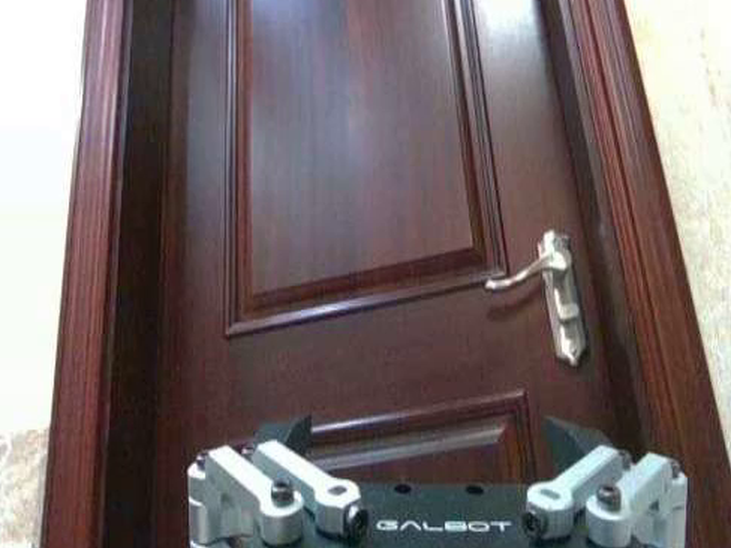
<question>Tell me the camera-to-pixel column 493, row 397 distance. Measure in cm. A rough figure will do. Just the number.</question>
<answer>66</answer>
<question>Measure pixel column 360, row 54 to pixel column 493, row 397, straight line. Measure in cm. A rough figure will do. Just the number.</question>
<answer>49</answer>
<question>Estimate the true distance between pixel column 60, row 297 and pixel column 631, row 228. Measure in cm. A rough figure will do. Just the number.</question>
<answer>78</answer>
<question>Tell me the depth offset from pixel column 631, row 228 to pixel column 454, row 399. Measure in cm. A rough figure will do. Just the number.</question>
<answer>12</answer>
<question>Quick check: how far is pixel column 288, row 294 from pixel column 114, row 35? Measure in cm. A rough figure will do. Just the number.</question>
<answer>43</answer>
